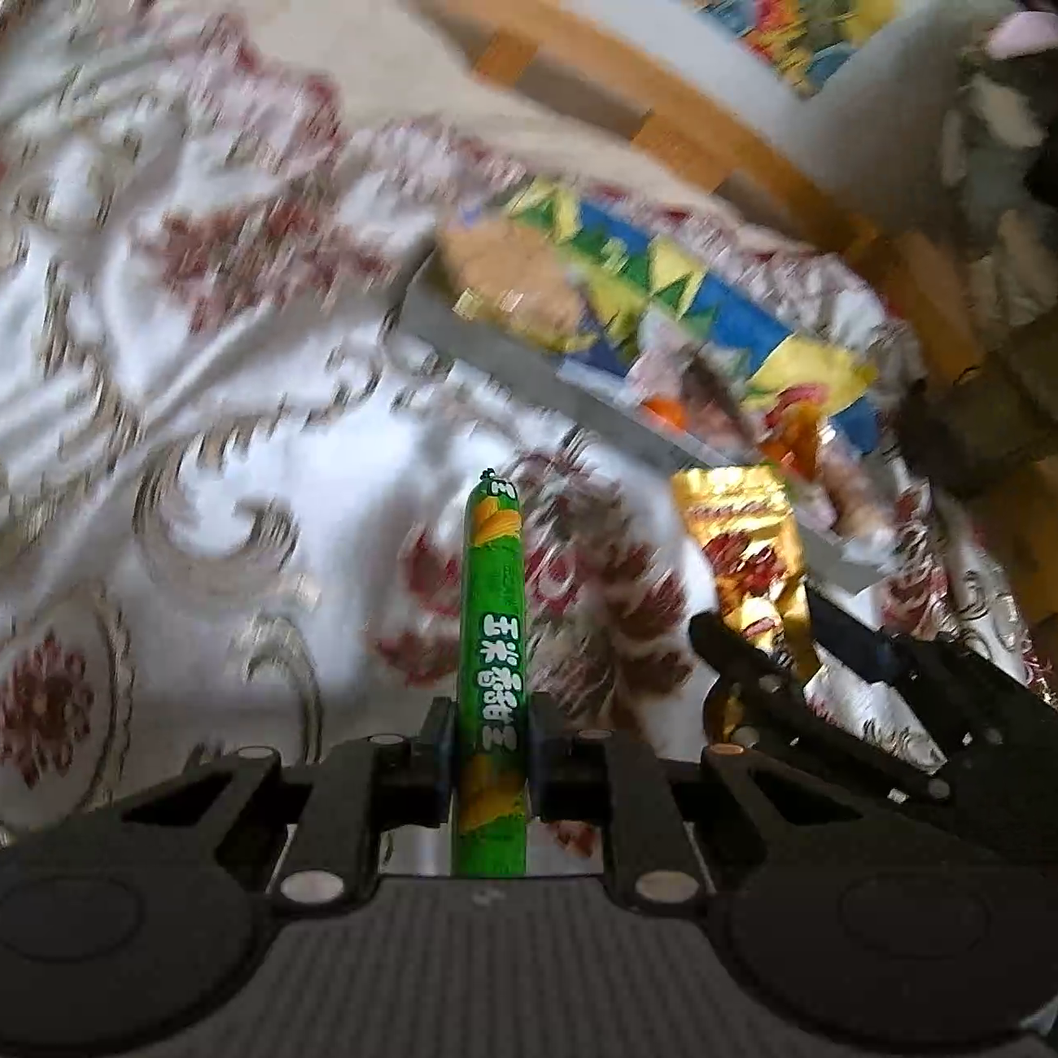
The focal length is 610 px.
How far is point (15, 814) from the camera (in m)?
0.112
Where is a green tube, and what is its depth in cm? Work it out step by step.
Pixel: (492, 618)
Edge pixels: (459, 672), (524, 674)
Apparent size = sqrt((524 - 459)^2 + (674 - 672)^2) = 65 px
Physical size: about 1.6 cm
Distance from the camera = focal length * physical size / apparent size = 610 * 1.6 / 65 = 15.0 cm
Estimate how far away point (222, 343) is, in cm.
24.0
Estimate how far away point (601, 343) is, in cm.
33.4
